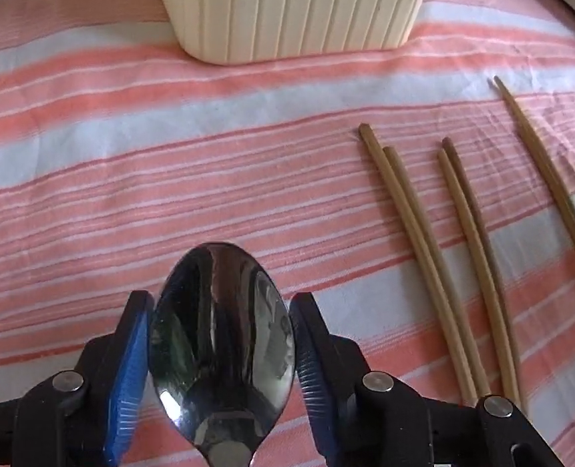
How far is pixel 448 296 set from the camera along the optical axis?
168 mm

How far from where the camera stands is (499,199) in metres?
0.206

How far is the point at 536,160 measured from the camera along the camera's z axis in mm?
229

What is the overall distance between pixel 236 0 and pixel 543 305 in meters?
0.218

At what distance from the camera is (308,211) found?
0.178m

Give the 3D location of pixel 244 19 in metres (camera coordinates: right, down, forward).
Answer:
(-0.020, -0.110, 0.192)

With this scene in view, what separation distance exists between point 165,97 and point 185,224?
7.5cm

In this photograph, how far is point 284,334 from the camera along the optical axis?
0.109 meters

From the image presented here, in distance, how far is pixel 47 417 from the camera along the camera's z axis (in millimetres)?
63

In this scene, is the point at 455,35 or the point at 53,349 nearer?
the point at 53,349

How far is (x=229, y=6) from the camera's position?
0.183 metres

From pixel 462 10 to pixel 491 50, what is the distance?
0.175 ft

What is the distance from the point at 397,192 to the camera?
0.187 meters

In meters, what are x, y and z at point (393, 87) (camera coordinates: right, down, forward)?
(0.066, -0.085, 0.230)

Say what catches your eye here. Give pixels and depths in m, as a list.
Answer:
- spoon [224, 345]: 0.097 m

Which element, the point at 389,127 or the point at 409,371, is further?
the point at 389,127

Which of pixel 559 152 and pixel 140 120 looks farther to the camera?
pixel 559 152

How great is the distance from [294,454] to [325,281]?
69 millimetres
